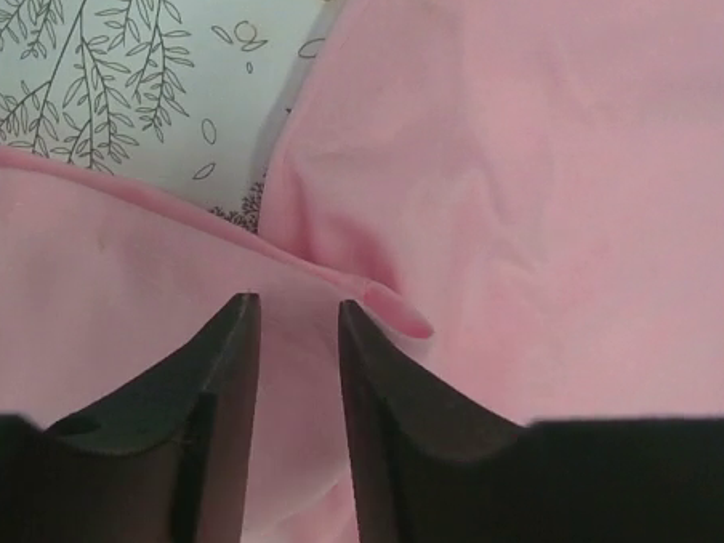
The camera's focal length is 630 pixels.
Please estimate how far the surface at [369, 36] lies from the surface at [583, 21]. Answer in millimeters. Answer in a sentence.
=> Measured in 3D, the distance from the surface at [369, 36] to the surface at [583, 21] is 62 millimetres.
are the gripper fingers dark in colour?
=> yes, they're dark
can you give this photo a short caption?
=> a robot gripper hovers over a piece of soft pink fabric.
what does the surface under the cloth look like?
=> it's a pale, whitish surface with dark line drawings of leafy branches.
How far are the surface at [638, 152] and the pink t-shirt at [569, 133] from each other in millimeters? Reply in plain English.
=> Straight-line distance, the surface at [638, 152] to the pink t-shirt at [569, 133]: 24 millimetres.
